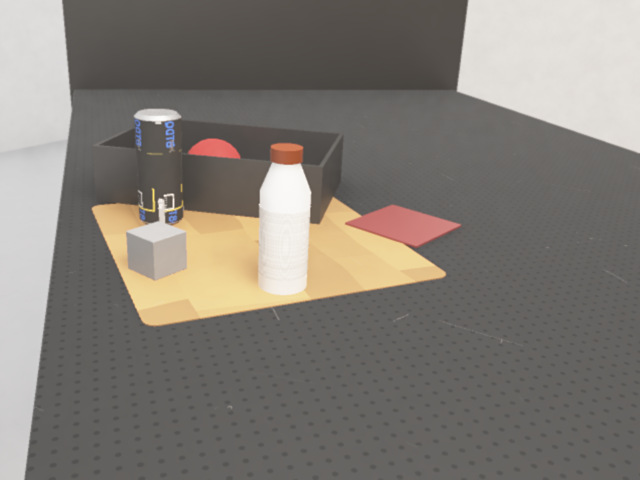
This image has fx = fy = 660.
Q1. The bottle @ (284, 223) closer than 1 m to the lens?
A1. Yes.

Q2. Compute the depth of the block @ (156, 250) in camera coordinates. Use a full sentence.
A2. Judging by eye, the block @ (156, 250) is 0.648 m from the camera.

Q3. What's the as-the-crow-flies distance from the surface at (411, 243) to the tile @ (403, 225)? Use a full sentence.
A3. The distance separating the surface at (411, 243) and the tile @ (403, 225) is roughly 0.061 m.

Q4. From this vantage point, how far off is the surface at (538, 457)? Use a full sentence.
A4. The camera sees the surface at (538, 457) at a depth of 0.440 m.

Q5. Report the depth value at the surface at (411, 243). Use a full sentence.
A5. The distance between the lens and the surface at (411, 243) is 0.782 m.

